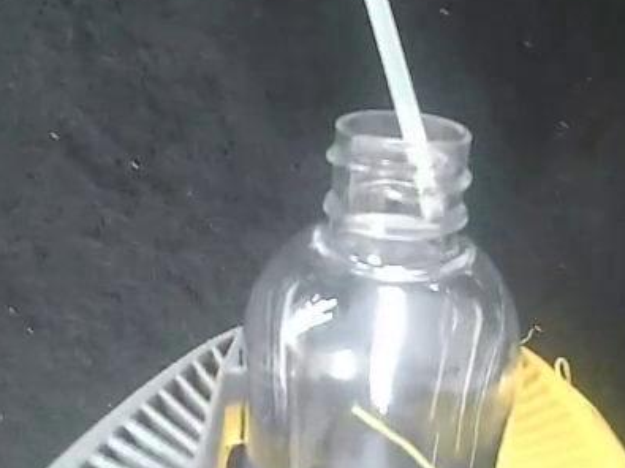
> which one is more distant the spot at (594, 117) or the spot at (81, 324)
the spot at (81, 324)
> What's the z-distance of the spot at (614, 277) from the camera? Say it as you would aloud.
seventeen centimetres
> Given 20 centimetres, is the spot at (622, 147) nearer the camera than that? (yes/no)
yes
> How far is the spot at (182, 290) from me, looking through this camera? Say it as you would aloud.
eighteen centimetres
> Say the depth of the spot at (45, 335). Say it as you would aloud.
nineteen centimetres
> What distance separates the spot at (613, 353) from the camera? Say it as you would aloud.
eighteen centimetres
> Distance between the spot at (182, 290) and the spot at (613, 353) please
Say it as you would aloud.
eleven centimetres
